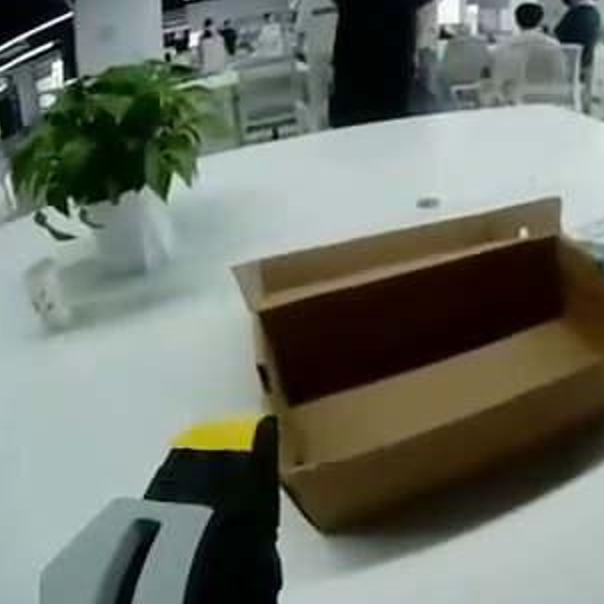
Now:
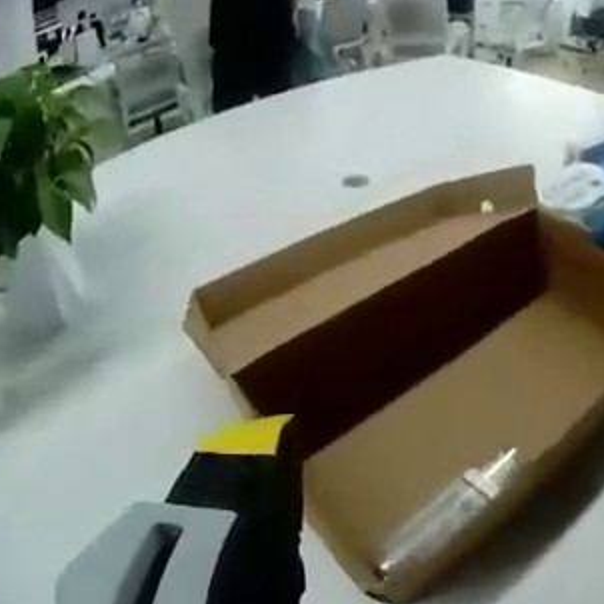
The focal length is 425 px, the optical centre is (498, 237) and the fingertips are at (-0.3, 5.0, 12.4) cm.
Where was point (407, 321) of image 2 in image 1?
[417, 308]
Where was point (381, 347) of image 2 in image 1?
[389, 325]
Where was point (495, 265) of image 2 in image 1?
[509, 279]
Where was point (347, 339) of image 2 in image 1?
[361, 311]
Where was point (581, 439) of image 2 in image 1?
[532, 429]
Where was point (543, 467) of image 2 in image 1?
[495, 444]
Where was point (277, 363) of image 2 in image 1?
[296, 312]
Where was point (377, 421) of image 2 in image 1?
[372, 388]
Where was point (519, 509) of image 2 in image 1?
[469, 473]
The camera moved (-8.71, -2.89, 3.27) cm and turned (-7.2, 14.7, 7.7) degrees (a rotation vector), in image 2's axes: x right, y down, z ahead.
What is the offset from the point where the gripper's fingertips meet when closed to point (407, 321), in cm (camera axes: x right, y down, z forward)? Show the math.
In image 1: (417, 308)
Lens distortion: small
Without the rotation = (417, 308) rotated by (7.2, -14.7, -7.7) degrees = (306, 276)
Parallax in x = 306 - 407 = -101 px
Pixels from centre = 306 - 498 = -192 px
Depth = (focal length * move right - pixels from centre * move ahead) / parallax = (425 * (-8.71) - (-192) * 3.27) / (-101) = (-3701.75 - (-627.84)) / (-101) = -3073.91 / (-101) = 30.4 cm
Right of the camera ~ -6.7 cm
Down from the camera ~ 6.1 cm
From the fingertips = (right, down, depth) - fingertips = (-6.7, 6.1, 30.4) - (-0.3, 5.0, 12.4) = (-6.4, 1.1, 18.0) cm
Would closing now pinch that exact spot? no
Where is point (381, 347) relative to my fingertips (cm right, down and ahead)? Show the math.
In image 1: (389, 325)
Lens distortion: small
Without the rotation = (389, 325) rotated by (7.2, -14.7, -7.7) degrees = (277, 299)
Parallax in x = 277 - 381 = -104 px
Pixels from centre = 277 - 498 = -221 px
Depth = (focal length * move right - pixels from centre * move ahead) / parallax = (425 * (-8.71) - (-221) * 3.27) / (-104) = (-3701.75 - (-722.67)) / (-104) = -2979.08 / (-104) = 28.6 cm
Right of the camera ~ -8.3 cm
Down from the camera ~ 7.8 cm
From the fingertips = (right, down, depth) - fingertips = (-8.3, 7.8, 28.6) - (-0.3, 5.0, 12.4) = (-8.0, 2.8, 16.2) cm
Would closing now pinch that exact spot? no
